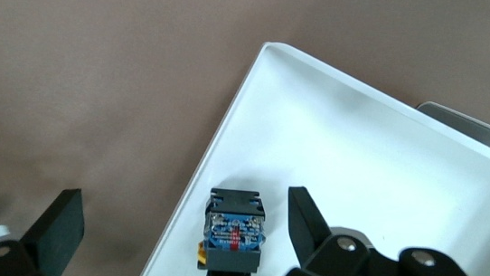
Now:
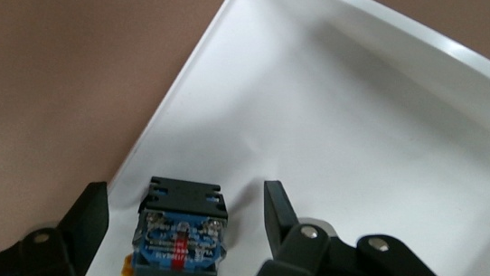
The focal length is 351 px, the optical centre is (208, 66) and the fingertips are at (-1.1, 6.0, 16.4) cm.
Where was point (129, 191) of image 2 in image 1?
[197, 199]
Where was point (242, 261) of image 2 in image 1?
[276, 242]
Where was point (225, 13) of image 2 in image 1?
[252, 75]
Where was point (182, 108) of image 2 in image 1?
[228, 140]
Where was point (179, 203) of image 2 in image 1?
[231, 207]
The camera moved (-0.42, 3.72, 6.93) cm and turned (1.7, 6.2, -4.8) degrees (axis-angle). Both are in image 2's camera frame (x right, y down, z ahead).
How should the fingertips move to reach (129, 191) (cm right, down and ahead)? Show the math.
Match in image 1: (197, 199)
Lens distortion: small
With the camera's turn undone = (197, 199) rotated by (-1.7, -6.2, 4.8) degrees = (147, 210)
Disparity in y = 210 − 191 = 19 px
Pixels from centre = 210 − 66 = 144 px
Depth = (focal length × move down − pixels from centre × move ahead) ÷ disparity = (351 × 3.72 − 144 × 6.93) ÷ 19 = (1305.72 − 997.92) ÷ 19 = 307.8 ÷ 19 = 16.2 cm
Right of the camera = (x − centre x) × depth ÷ focal length = (129 − 208) × 16.2 ÷ 351 = -3.6 cm
Down from the camera = (y − centre y) × depth ÷ focal length = (191 − 66) × 16.2 ÷ 351 = 5.8 cm
Offset = (right, down, depth) − fingertips = (-3.6, 5.8, 16.2) − (-1.1, 6.0, 16.4) = (-2.5, -0.2, -0.2) cm
Between the fingers? maybe
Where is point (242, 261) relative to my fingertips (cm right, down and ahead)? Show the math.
Match in image 1: (276, 242)
Lens distortion: small, but the shift is too small to rely on once the turn is undone
Estimated depth ≈ 17.1 cm
Right of the camera = (x − centre x) × depth ÷ focal length = (242 − 208) × 17.1 ÷ 351 = 1.7 cm
Down from the camera = (y − centre y) × depth ÷ focal length = (261 − 66) × 17.1 ÷ 351 = 9.5 cm
Offset = (right, down, depth) − fingertips = (1.7, 9.5, 17.1) − (-1.1, 6.0, 16.4) = (2.8, 3.5, 0.7) cm
Between the fingers? no
